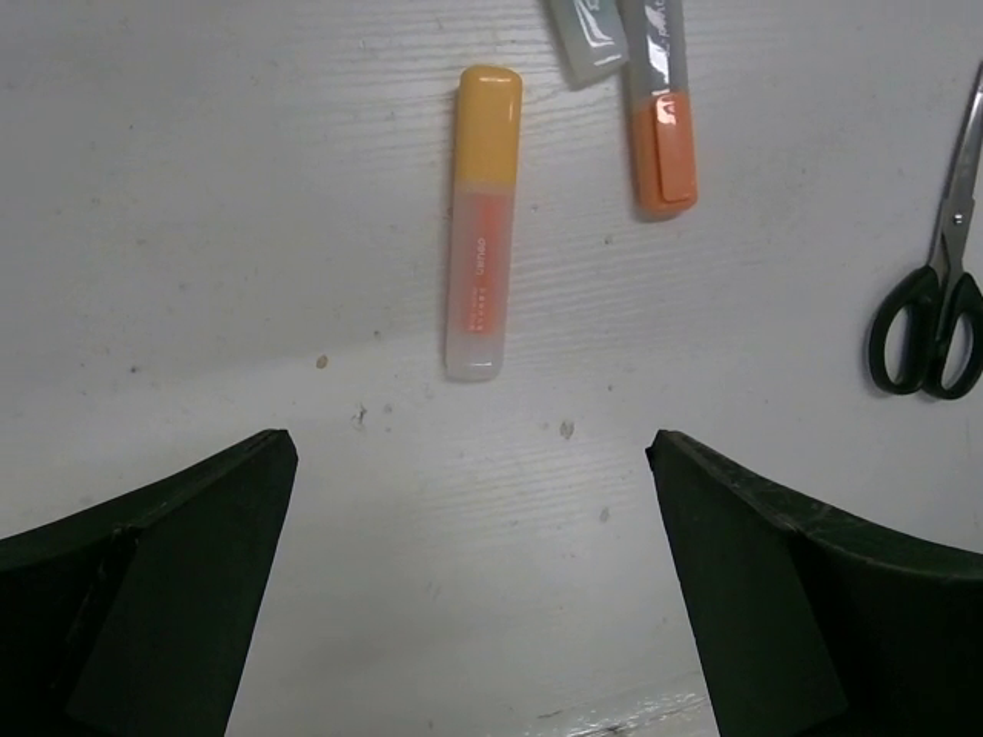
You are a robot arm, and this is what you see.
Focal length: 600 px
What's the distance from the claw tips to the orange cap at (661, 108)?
165mm.
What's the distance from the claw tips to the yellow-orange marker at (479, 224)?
111mm.
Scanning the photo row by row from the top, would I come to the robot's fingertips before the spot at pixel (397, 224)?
No.
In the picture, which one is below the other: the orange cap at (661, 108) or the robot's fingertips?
The robot's fingertips.
